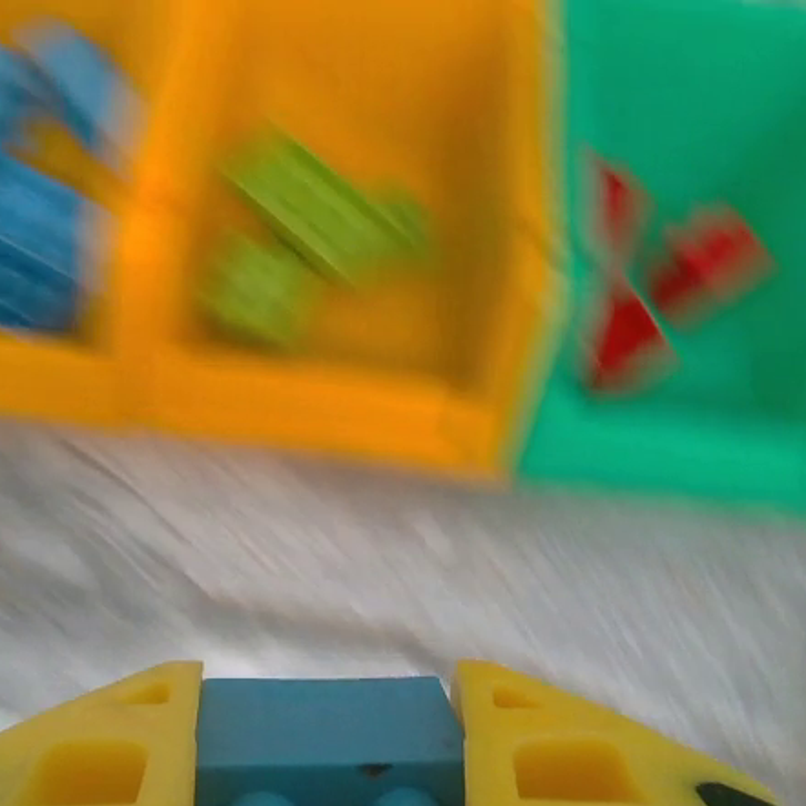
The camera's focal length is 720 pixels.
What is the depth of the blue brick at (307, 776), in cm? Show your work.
Real span ≈ 2.4 cm
Endpoints: (197, 776), (462, 776)
Apparent span = 462 - 197 = 265 px
Distance = focal length × real span / apparent span = 720 × 2.4 / 265 = 6.5 cm
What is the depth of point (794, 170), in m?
0.273
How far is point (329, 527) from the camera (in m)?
0.259
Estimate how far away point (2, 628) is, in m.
0.240
